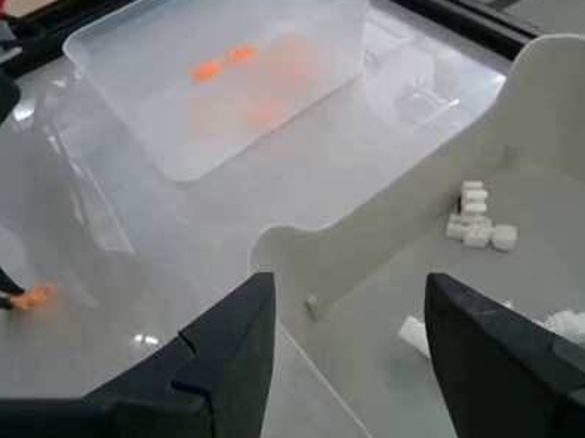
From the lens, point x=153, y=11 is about 36 cm away.
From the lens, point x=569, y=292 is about 23 cm away.
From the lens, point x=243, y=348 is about 7 cm away.
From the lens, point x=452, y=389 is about 9 cm away.
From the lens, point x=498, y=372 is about 7 cm away.
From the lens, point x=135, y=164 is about 35 cm away.
